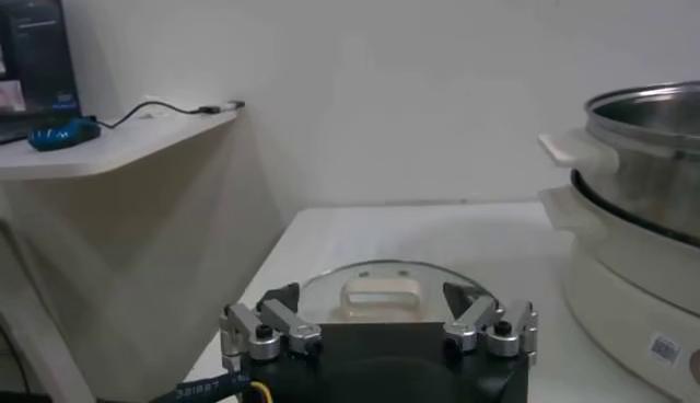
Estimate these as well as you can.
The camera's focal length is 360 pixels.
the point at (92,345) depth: 1018 millimetres
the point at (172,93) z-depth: 689 millimetres
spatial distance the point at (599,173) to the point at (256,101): 562 millimetres
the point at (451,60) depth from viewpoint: 590 millimetres
